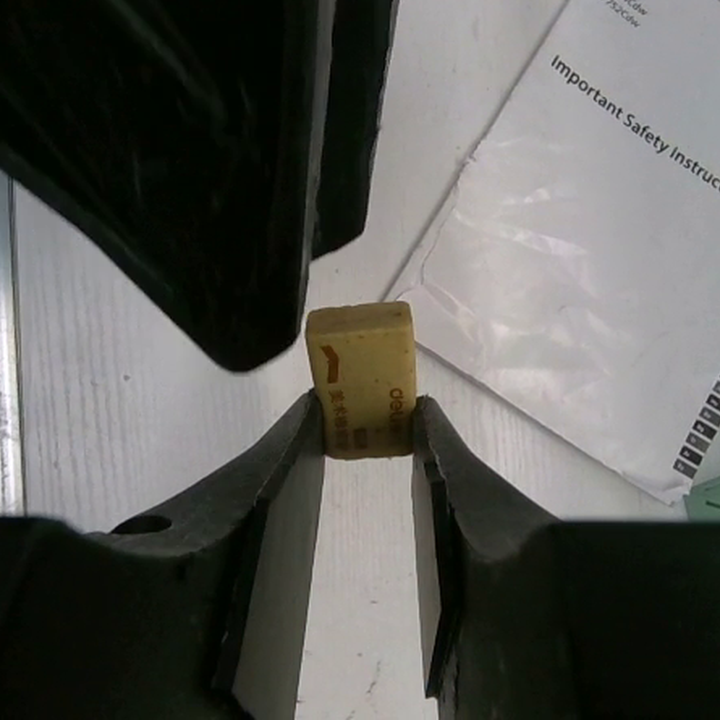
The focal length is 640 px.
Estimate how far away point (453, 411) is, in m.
0.305
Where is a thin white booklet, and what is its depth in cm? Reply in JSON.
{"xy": [607, 266], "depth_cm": 32.1}
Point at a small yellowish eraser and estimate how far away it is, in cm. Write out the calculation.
Position in the image: (361, 343)
Opposite edges: (316, 386), (414, 377)
Apparent size = √((414 − 316)² + (386 − 377)²) = 98 px
Actual size ≈ 2.0 cm
Depth = focal length × actual size / apparent size = 640 × 2.0 / 98 = 13.1 cm
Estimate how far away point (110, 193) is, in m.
0.077
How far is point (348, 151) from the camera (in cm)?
12.3
